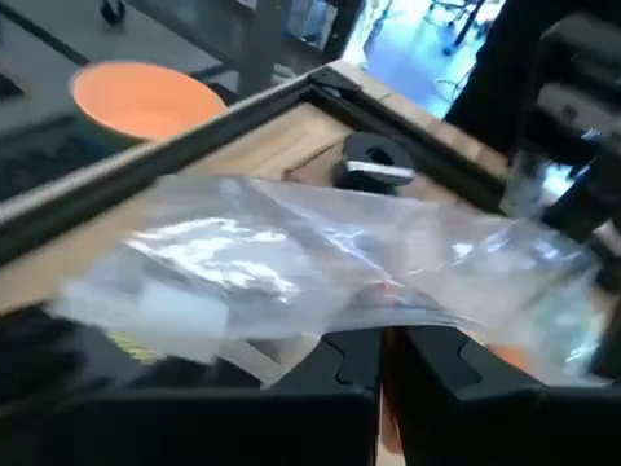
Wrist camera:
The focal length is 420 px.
**Check the photo: how much farther is the point at [8, 82] than the point at [80, 96]? Roughly is fine. Spell it out.**
one hundred twelve centimetres

**Quick one: depth of the point at [61, 382]? Roughly is fine. Spell it out.**
twenty-two centimetres

**is the point at [124, 172] closer than 70 centimetres to the camera
Yes or no?**
yes

**For this image, determine the depth of the point at [70, 49]. Roughly is fine. Spell it out.**
one hundred eighty-six centimetres

**Give the 3D distance separating the point at [10, 171] and the point at [80, 96]. Roughly is fine. Spell it out.**
twelve centimetres

**Estimate the distance from the camera to the point at [10, 171]. Roughly is fine. Spell it out.**
forty-nine centimetres

**Depth to the point at [95, 95], please. Roughly is fine. Spell it out.**
forty-nine centimetres

